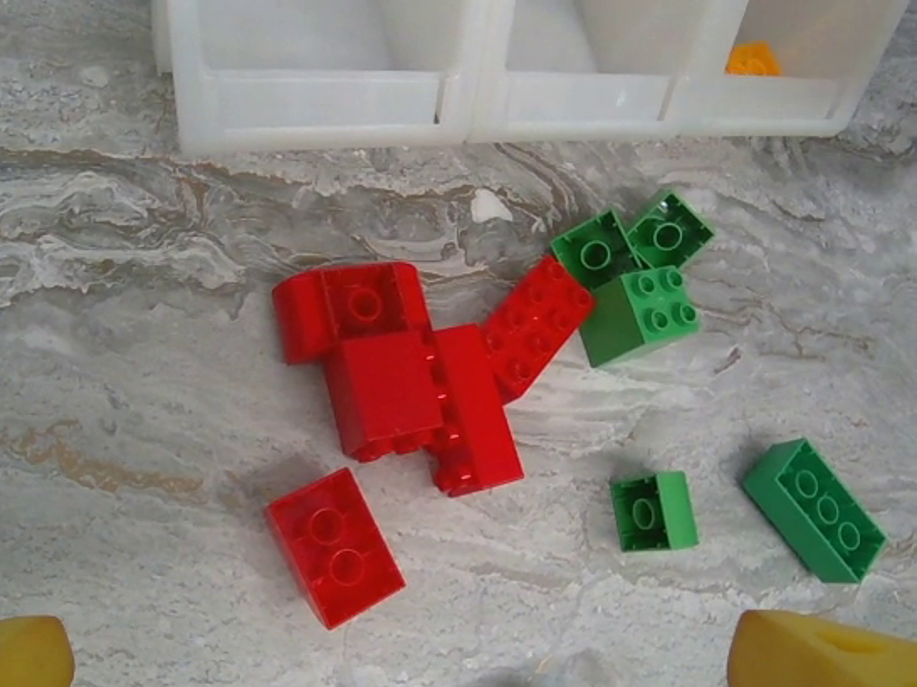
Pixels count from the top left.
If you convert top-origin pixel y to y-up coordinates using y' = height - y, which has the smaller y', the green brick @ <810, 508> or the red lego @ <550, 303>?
The green brick
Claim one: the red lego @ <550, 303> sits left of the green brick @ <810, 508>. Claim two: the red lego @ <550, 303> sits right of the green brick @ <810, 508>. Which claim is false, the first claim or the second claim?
The second claim
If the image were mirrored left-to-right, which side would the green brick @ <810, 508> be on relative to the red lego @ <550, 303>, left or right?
Left
